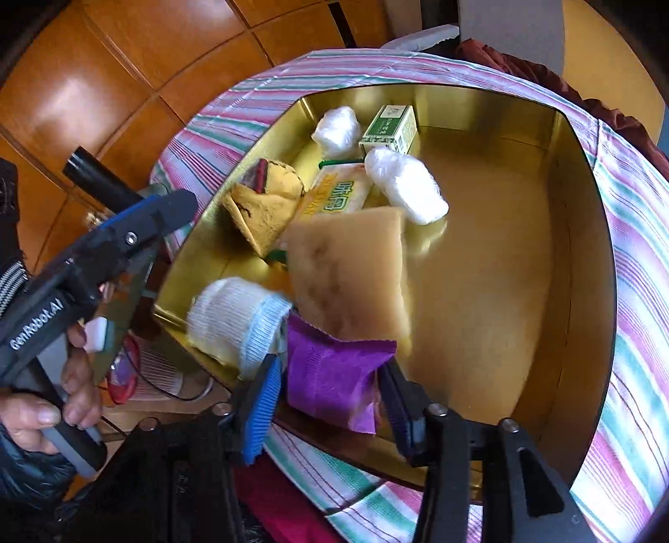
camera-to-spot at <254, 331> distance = 13.1 cm
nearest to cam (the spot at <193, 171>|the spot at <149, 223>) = the spot at <149, 223>
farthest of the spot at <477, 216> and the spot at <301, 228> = the spot at <477, 216>
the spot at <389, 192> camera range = 15.3 cm
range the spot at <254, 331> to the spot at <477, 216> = 16.8 cm
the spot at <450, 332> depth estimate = 14.0 cm
